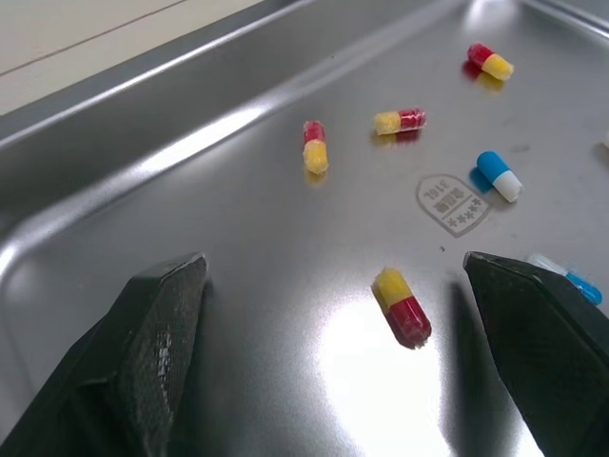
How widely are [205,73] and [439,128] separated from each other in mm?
86

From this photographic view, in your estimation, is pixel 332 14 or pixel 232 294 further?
pixel 332 14

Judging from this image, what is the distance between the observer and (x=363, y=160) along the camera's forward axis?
0.130 m

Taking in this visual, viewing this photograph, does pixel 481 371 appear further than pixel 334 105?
No

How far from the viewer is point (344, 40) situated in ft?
0.516

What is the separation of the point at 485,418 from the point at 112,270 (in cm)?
10.5

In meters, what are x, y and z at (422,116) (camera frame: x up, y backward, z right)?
(0.040, -0.134, 0.042)

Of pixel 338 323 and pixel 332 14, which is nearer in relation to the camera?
pixel 338 323

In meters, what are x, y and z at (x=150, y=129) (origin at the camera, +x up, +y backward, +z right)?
(0.032, -0.123, -0.051)

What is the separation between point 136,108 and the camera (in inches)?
4.69

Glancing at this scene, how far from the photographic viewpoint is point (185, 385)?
9.0 centimetres

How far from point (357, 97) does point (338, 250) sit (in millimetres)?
70

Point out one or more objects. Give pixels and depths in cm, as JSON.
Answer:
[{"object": "red-yellow capsule", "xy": [401, 307], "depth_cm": 9.8}]

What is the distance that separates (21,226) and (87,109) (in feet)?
0.128

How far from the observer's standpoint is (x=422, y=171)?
12.7 cm

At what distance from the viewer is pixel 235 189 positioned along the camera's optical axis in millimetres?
122

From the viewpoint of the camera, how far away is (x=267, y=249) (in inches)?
4.35

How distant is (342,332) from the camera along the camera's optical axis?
9.8 centimetres
